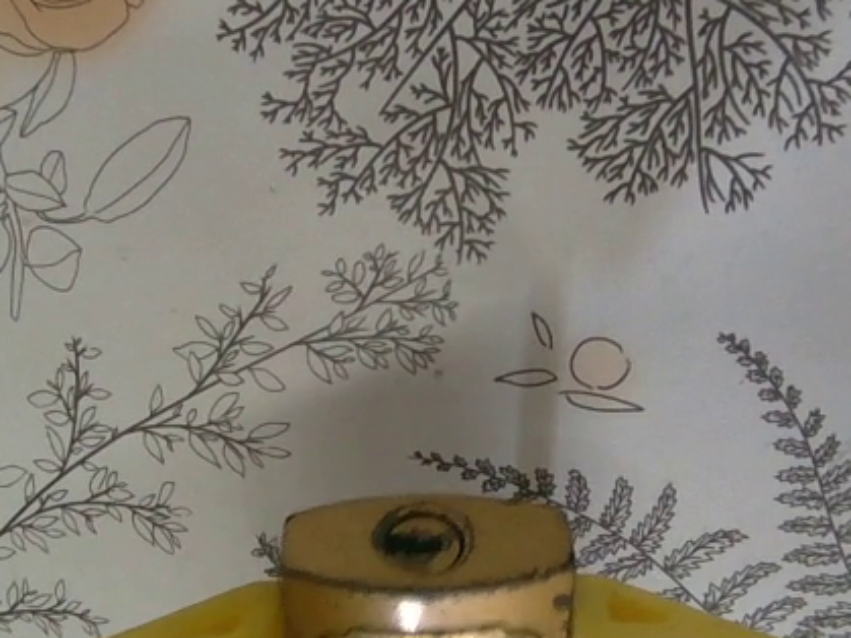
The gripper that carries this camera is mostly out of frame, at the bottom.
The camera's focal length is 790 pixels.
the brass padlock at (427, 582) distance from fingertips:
20 mm
